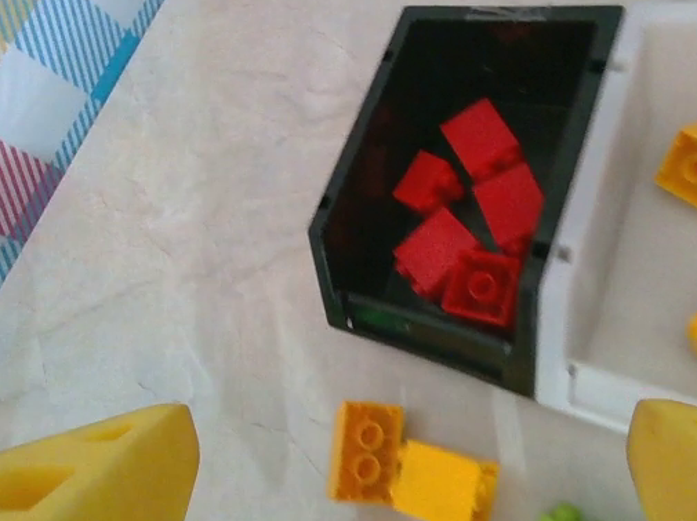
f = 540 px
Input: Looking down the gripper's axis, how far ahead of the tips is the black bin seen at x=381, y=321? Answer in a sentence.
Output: The fingertips would come level with the black bin seen at x=381, y=321 after a forward move of 16.5 cm.
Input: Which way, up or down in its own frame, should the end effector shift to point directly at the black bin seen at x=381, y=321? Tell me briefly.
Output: It's down.
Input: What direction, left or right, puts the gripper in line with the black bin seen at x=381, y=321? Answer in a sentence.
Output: To reach the black bin seen at x=381, y=321, the hand has to go left.
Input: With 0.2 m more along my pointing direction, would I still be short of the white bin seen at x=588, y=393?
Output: no
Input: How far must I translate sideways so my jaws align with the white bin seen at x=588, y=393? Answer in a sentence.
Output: The lateral move that lines the hand up with the white bin seen at x=588, y=393 is 7.6 cm to the right.
